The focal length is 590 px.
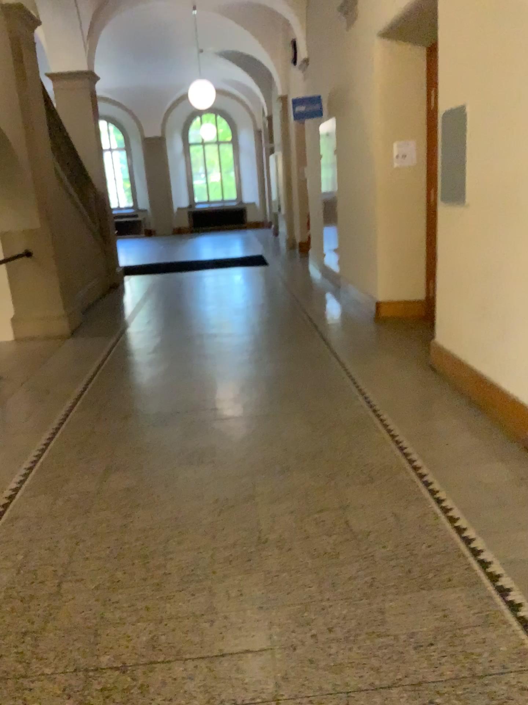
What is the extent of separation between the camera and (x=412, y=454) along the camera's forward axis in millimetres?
3164

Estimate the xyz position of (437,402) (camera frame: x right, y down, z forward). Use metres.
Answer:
(1.14, 0.38, 3.88)

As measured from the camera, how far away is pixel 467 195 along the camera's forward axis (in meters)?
3.68

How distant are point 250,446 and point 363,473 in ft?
2.36

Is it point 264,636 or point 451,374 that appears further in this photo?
point 451,374

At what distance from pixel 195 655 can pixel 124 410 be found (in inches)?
93.0

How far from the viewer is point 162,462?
3.29 metres

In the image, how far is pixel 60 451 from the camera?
3.52 meters

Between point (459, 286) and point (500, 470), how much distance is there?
4.73 feet

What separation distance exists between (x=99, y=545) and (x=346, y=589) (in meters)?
1.08

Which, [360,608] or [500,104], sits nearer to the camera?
[360,608]

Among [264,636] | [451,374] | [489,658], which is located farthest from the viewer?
[451,374]

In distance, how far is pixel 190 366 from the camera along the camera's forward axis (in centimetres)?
493

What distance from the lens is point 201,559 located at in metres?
2.40

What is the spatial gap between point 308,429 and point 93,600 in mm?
1719

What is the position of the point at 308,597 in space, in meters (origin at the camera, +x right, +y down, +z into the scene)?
(0.16, 0.91, 2.14)

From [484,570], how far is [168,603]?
1183 mm

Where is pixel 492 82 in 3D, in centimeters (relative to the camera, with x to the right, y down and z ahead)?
(125, -143, 323)

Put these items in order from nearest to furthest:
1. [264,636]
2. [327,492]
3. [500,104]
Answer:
1. [264,636]
2. [327,492]
3. [500,104]

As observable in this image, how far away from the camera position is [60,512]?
284 cm

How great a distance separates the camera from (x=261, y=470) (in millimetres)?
3119

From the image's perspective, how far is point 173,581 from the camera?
2.28m
